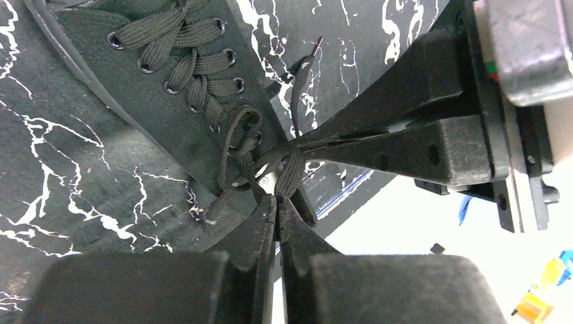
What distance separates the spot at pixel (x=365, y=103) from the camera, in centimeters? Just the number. 13.2
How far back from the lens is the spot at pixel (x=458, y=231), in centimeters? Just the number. 81.2
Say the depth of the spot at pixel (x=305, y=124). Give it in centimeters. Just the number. 28.5
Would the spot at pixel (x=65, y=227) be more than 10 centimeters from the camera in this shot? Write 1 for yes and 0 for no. 1
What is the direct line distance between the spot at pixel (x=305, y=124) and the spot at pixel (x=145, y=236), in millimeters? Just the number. 173
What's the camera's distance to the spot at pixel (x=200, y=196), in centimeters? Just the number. 25.0
